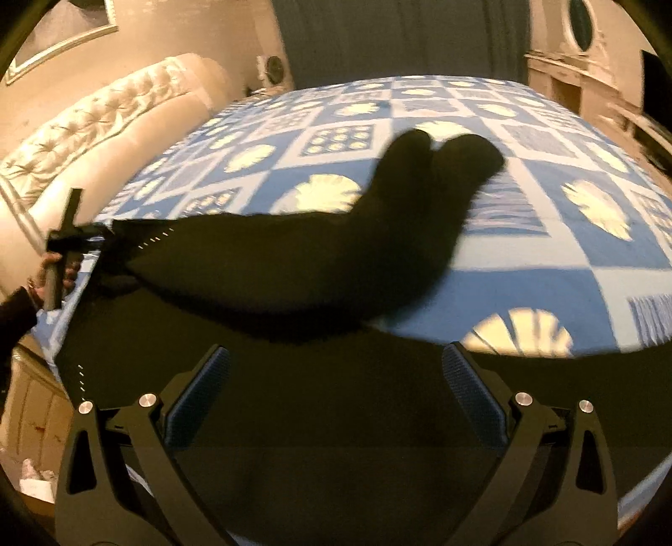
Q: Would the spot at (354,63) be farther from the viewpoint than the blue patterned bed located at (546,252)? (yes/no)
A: Yes.
